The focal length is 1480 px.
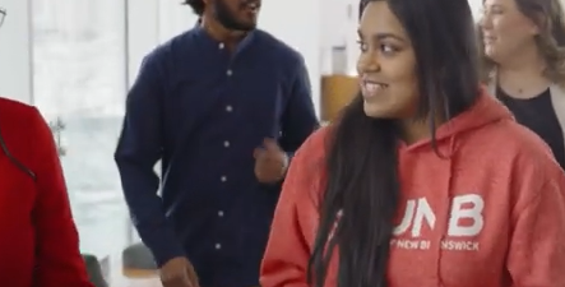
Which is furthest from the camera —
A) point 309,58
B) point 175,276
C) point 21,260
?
point 309,58

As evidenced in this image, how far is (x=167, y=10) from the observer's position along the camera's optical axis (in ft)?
30.8

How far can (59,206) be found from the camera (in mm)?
2285

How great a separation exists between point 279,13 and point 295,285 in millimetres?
8895

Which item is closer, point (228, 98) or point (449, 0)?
point (449, 0)

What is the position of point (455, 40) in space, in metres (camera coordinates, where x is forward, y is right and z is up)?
(2.45, 0.29, 0.17)

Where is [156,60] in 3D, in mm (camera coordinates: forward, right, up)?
(4249, -360, 236)

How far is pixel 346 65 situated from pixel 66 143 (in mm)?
6387

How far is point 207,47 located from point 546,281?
207cm

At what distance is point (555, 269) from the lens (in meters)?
2.36

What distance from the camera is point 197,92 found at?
422cm

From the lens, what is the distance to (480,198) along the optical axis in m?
2.36

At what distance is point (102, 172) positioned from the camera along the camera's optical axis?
828 cm

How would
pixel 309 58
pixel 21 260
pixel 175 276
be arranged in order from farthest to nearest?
pixel 309 58 > pixel 175 276 > pixel 21 260

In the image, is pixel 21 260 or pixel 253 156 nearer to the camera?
pixel 21 260

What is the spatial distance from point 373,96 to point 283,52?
1.89 metres

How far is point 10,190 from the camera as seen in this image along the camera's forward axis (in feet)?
7.16

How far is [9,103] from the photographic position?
2264mm

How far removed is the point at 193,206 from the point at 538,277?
2037 millimetres

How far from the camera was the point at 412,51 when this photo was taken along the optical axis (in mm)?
2442

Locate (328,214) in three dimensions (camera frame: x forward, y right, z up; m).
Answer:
(2.46, 0.08, -0.12)

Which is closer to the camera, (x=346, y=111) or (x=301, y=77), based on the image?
(x=346, y=111)

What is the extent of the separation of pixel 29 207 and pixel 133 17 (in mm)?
6884
